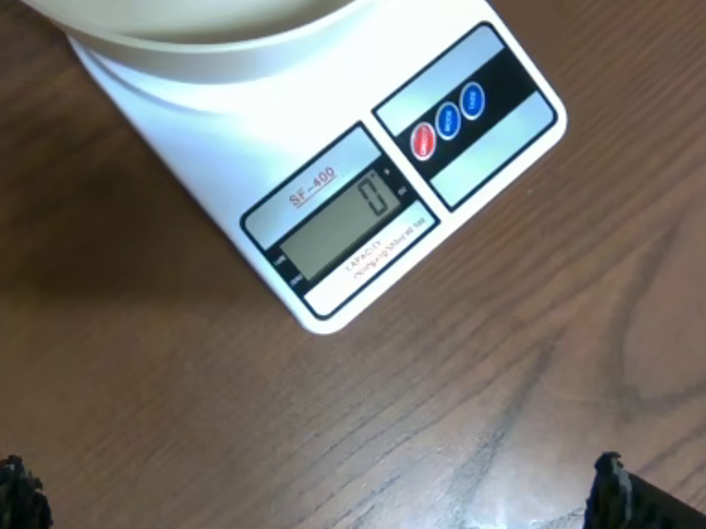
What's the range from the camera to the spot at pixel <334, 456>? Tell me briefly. From the viewpoint of this photo, the spot at pixel <334, 456> is 25.6 cm away.
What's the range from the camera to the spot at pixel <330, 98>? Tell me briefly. From the viewpoint of this photo, the spot at pixel <330, 98> is 25.4 cm away.
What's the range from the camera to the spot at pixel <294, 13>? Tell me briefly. From the viewpoint of this photo, the spot at pixel <294, 13> is 23.3 cm away.
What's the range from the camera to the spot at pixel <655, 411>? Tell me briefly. From the viewpoint of this photo, the spot at pixel <655, 411> is 27.7 cm away.
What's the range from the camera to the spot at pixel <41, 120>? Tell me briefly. From the viewpoint of this photo, the spot at pixel <41, 120> is 26.0 cm away.
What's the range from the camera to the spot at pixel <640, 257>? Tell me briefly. From the viewpoint of this photo, the spot at pixel <640, 257> is 28.6 cm away.
